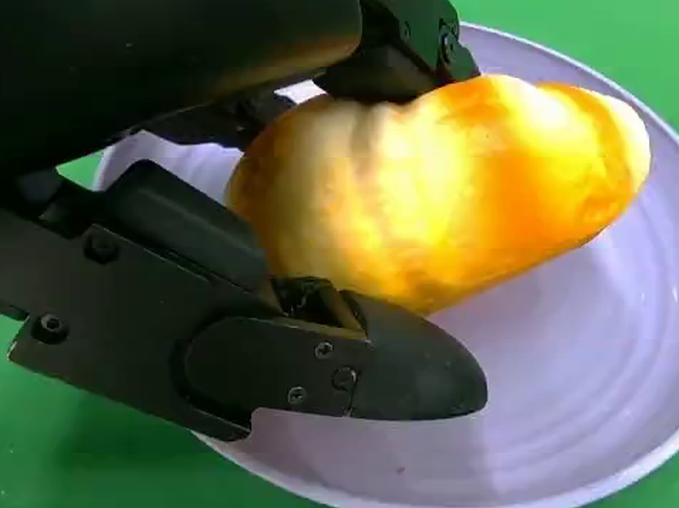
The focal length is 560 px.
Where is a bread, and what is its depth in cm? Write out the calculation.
Pixel: (416, 203)
Edges: (428, 94), (453, 302)
Span in pixels = √((453 - 428)² + (302 - 94)²) = 209 px
True span ≈ 4.8 cm
Depth = focal length × true span / span in pixels = 560 × 4.8 / 209 = 12.9 cm
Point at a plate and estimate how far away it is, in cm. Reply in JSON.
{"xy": [607, 351], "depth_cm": 16.4}
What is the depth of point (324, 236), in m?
0.123
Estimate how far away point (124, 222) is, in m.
0.078
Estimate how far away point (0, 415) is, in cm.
14.2
